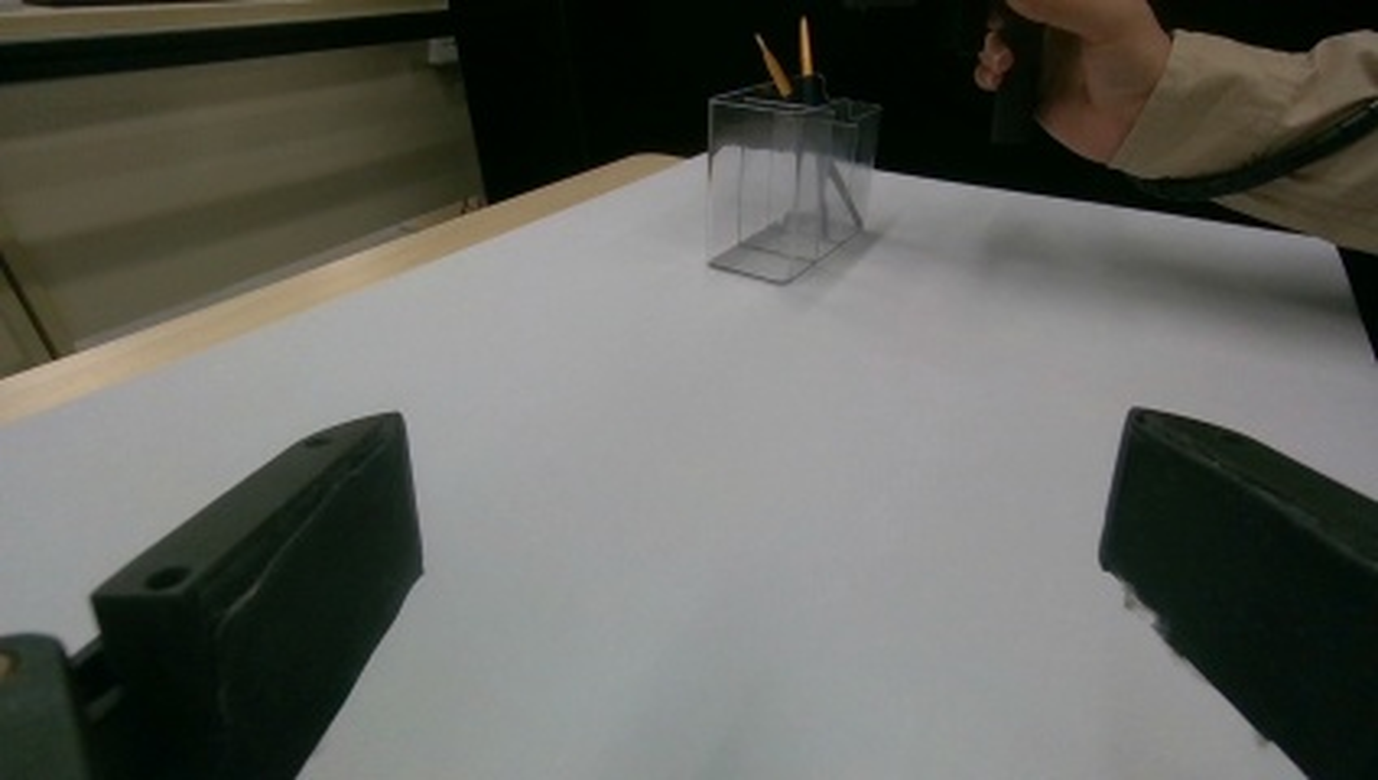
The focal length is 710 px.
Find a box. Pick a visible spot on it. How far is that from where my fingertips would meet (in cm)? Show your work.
Where the fingertips would meet: at (750, 437), depth ≈ 11.4 cm
Box: at (791, 151), depth ≈ 38.9 cm
Ahead = object depth − fingertip depth = 38.9 − 11.4 = 27.5 cm
Right of the fingertips ≈ 4.6 cm
Down from the fingertips ≈ -14.0 cm
Distance = √(ahead² + right² + down²) = √(27.5² + 4.6² + (-14.0)²) = 31.2 cm
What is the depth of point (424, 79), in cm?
166.0
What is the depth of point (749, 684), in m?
0.20
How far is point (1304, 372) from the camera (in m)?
0.35
